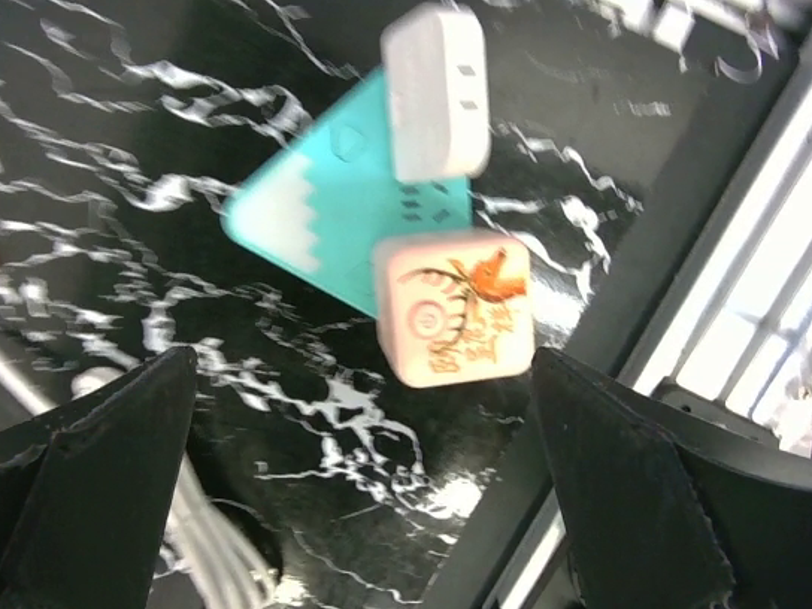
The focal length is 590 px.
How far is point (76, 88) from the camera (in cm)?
31.9
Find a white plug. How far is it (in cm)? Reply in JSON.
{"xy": [433, 48], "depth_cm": 22.1}
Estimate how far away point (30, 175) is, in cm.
32.9
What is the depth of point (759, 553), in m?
0.06
